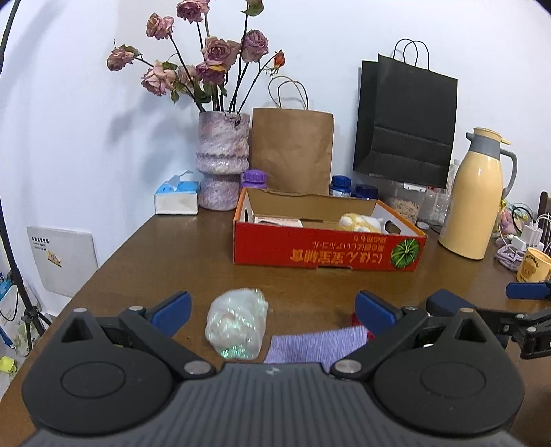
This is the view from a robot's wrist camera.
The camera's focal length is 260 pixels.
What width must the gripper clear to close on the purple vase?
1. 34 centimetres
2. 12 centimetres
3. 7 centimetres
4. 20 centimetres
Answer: 2
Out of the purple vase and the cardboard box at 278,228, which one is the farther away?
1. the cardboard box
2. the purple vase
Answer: 2
